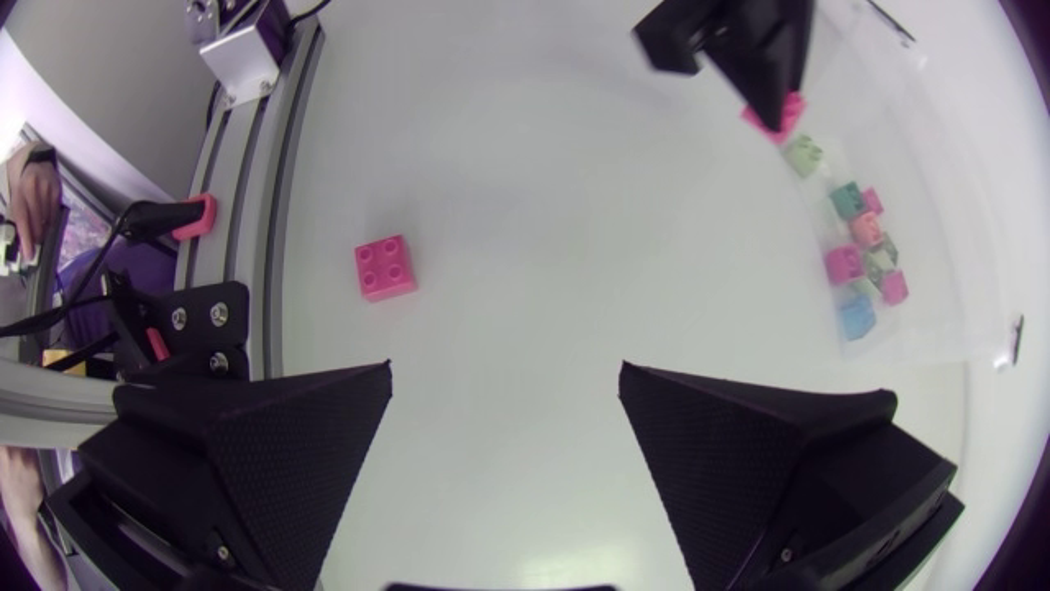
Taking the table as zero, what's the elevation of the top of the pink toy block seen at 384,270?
23 millimetres

